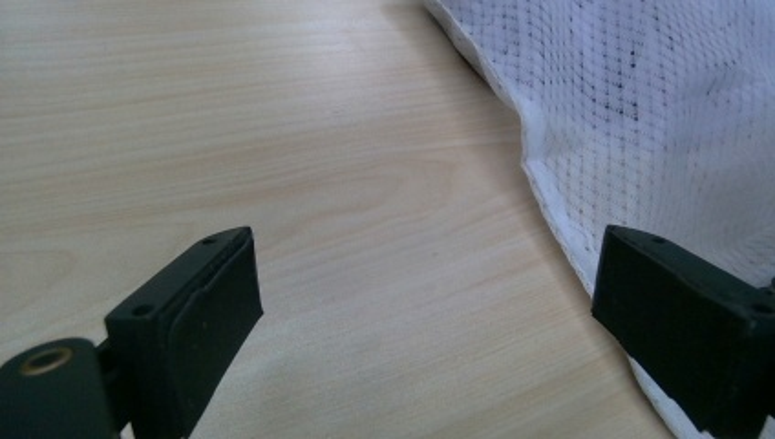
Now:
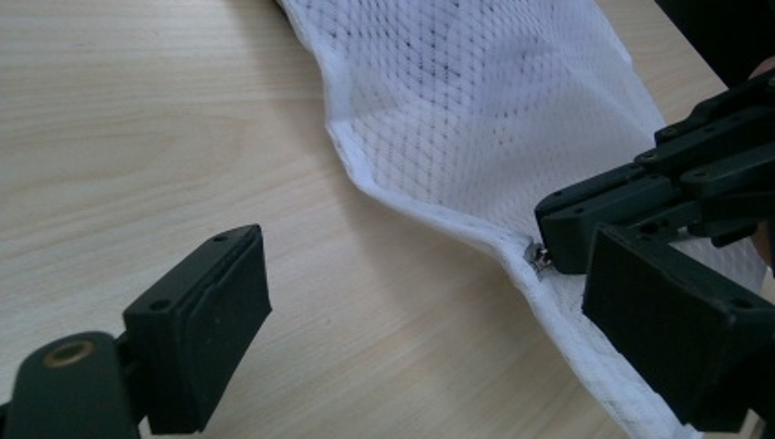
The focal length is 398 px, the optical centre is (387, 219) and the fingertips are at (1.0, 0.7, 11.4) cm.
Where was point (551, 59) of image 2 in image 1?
[752, 90]
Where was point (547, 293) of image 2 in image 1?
out of view
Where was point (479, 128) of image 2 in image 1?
[673, 163]
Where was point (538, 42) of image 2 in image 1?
[736, 74]
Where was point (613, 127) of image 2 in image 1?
out of view
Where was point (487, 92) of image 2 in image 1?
[679, 127]
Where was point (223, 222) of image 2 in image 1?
[444, 248]
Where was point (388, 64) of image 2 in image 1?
[573, 108]
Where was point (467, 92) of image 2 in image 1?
[659, 127]
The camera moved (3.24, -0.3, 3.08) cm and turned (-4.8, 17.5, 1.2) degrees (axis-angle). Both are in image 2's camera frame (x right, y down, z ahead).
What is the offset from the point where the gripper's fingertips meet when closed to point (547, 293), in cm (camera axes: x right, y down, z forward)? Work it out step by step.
Match in image 1: out of view, so can't triangulate
Depth by eye ~ 14.7 cm
Right of the camera = (x - centre x) * depth / focal length = (547 - 387) * 14.7 / 398 = 5.9 cm
Down from the camera = (y - centre y) * depth / focal length = (293 - 219) * 14.7 / 398 = 2.7 cm
From the fingertips = (right, down, depth) - fingertips = (5.9, 2.7, 14.7) - (1.0, 0.7, 11.4) = (4.9, 2.0, 3.3) cm
Between the fingers? no
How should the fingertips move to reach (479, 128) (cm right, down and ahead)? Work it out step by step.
Match in image 1: (673, 163)
Lens distortion: small
Corrected for the turn = (673, 163) rotated by (4.8, -17.5, -1.2) degrees = (519, 135)
Shift in x = 519 - 479 = 40 px
Pixels from centre = 519 - 387 = 132 px
Depth = (focal length * move right - pixels from centre * move ahead) / shift = (398 * 3.24 - 132 * 3.08) / 40 = (1289.52 - 406.56) / 40 = 882.96 / 40 = 22.1 cm
Right of the camera = (x - centre x) * depth / focal length = (479 - 387) * 22.1 / 398 = 5.1 cm
Down from the camera = (y - centre y) * depth / focal length = (128 - 219) * 22.1 / 398 = -5.1 cm
From the fingertips = (right, down, depth) - fingertips = (5.1, -5.1, 22.1) - (1.0, 0.7, 11.4) = (4.1, -5.8, 10.7) cm
Between the fingers? no
